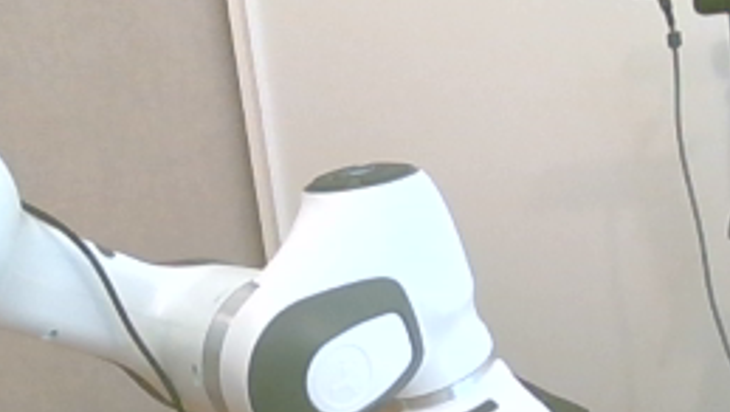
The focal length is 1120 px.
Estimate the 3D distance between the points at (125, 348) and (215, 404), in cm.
7.5
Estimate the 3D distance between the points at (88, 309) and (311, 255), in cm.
13.2
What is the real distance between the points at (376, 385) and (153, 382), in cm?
14.9
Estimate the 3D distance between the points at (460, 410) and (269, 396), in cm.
13.0
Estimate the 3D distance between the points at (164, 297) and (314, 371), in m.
0.13
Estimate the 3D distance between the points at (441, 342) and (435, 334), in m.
0.007
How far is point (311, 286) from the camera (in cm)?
59.2
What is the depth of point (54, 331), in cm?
62.1
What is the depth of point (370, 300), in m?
0.59
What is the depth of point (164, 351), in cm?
64.9
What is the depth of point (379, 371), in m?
0.60
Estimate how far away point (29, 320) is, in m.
0.61
